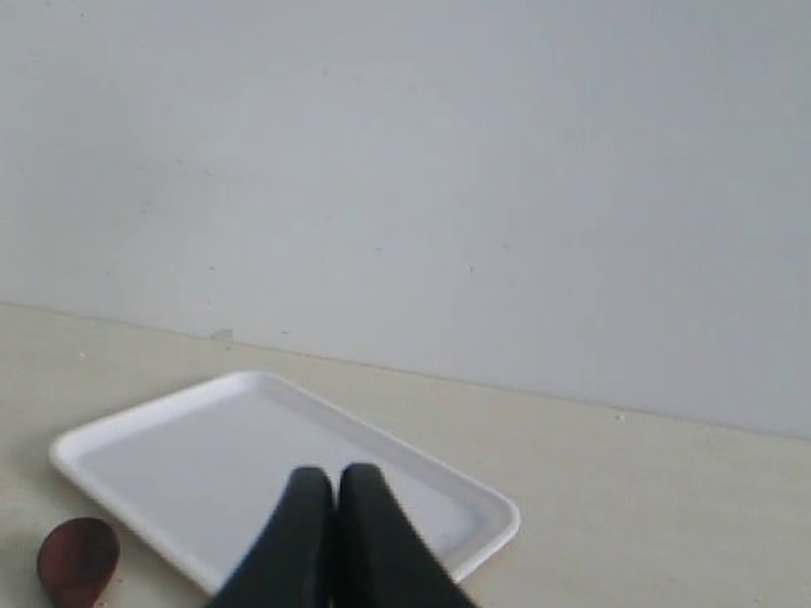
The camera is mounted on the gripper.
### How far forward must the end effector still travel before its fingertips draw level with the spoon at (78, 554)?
Approx. 260 millimetres.

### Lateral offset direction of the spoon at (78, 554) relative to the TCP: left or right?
Left, judging by the image.

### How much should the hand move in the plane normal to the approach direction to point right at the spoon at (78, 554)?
Move the gripper 135 millimetres to the left and 202 millimetres down.

